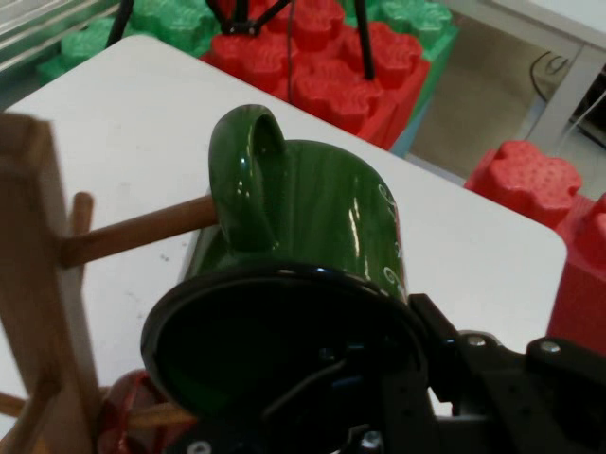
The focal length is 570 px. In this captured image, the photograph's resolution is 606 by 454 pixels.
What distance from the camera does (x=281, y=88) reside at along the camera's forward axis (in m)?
0.86

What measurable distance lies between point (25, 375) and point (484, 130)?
1645mm

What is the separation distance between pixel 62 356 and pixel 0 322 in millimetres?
30

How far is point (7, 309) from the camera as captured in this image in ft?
0.62

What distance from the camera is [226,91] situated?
716 mm

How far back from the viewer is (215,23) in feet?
3.08

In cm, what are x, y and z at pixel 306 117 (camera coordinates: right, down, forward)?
(0.3, -13.5, 70.9)

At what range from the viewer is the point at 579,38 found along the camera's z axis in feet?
3.13

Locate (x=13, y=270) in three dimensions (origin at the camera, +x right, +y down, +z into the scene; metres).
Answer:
(-0.086, 0.013, 0.172)

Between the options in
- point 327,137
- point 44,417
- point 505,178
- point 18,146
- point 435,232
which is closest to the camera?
point 18,146

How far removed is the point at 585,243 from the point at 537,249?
18.2 centimetres

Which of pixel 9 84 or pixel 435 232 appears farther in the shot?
pixel 9 84

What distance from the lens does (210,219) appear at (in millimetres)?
173

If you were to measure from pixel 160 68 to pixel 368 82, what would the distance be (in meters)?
0.32

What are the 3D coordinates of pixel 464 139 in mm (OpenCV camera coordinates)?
(463, -251, 1655)

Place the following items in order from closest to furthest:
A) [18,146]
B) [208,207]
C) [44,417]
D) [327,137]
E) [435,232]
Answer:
[18,146] → [208,207] → [44,417] → [435,232] → [327,137]

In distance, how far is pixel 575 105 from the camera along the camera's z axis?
3.507 feet

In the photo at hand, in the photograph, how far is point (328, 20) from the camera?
3.041 feet

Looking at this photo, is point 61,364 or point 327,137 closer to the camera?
point 61,364

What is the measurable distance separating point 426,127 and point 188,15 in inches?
36.26

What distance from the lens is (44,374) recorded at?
8.75 inches

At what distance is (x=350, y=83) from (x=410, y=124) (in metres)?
0.29

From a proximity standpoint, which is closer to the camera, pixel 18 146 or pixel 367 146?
pixel 18 146
